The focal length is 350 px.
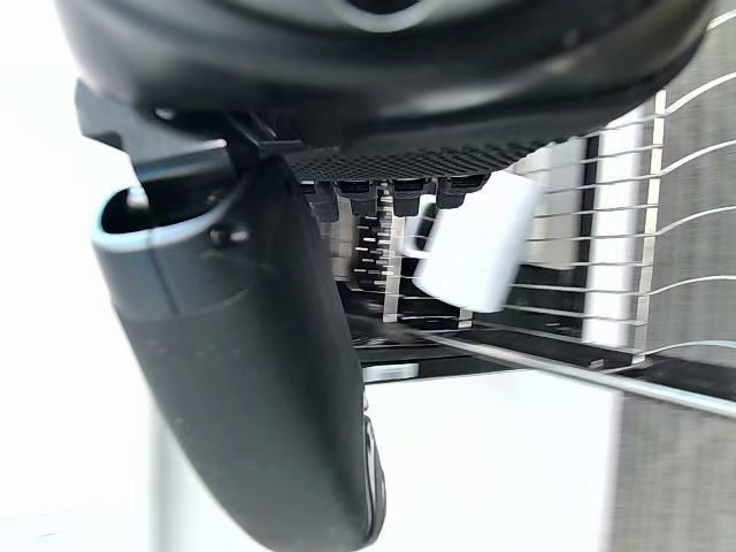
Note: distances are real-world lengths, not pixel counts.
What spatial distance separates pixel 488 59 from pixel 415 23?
0.010m

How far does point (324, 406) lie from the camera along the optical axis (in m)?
0.061

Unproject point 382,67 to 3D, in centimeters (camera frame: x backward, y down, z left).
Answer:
(-4.3, -2.6, -0.1)

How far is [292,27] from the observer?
3.9 centimetres

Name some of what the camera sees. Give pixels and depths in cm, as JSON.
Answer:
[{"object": "cup", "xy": [477, 247], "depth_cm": 28.9}]

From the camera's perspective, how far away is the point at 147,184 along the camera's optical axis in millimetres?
48

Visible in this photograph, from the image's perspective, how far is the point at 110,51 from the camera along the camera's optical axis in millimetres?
42

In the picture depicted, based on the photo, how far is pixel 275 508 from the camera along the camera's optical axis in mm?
64

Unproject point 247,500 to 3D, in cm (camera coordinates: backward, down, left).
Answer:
(-6.3, 4.0, 2.3)

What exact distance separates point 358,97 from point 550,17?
0.024 meters

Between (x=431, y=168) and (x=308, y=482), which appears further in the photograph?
(x=431, y=168)

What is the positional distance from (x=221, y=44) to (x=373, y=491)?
9.1cm

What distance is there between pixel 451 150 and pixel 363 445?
0.065m

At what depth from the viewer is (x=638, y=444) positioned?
630mm

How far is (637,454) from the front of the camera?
0.628m

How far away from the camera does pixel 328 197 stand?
0.403 feet

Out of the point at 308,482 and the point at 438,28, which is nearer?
the point at 438,28
